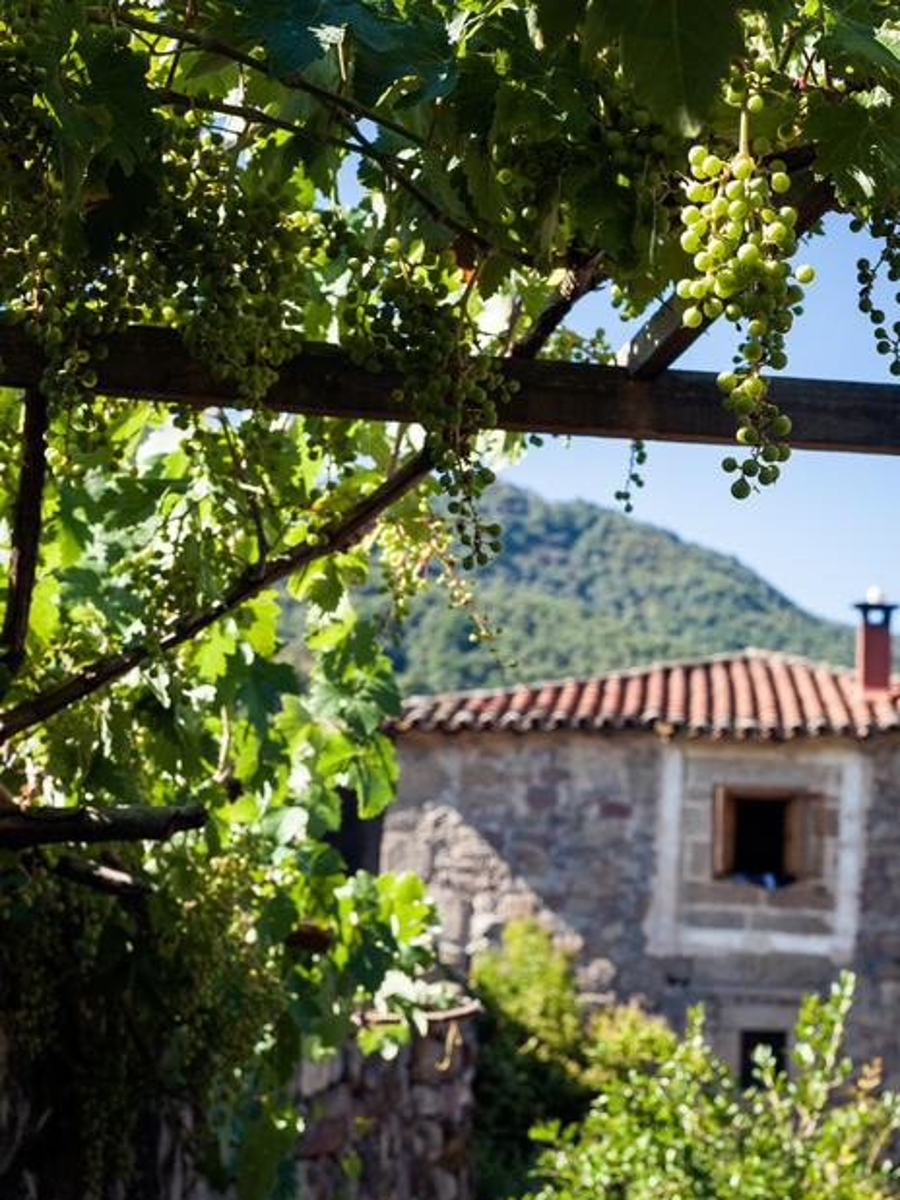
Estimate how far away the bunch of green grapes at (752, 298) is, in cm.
100.2
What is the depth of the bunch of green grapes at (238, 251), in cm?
139.9
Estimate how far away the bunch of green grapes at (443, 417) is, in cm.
137.7
